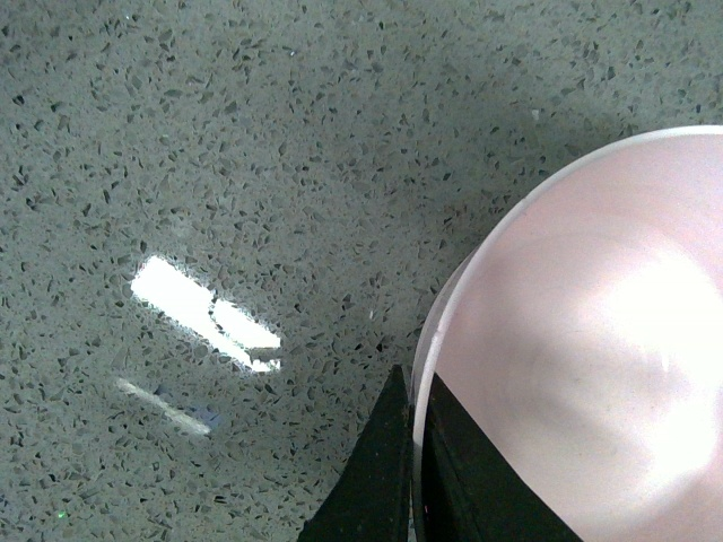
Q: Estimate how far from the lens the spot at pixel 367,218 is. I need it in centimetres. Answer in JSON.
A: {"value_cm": 12.5}
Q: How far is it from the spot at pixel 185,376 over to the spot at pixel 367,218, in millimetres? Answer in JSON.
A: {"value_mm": 67}
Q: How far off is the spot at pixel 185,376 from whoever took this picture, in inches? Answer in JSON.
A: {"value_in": 4.9}
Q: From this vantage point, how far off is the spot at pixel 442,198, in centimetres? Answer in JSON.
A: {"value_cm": 12.7}
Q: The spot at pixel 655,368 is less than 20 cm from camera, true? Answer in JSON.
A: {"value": true}
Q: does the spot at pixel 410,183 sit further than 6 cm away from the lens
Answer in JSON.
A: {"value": true}
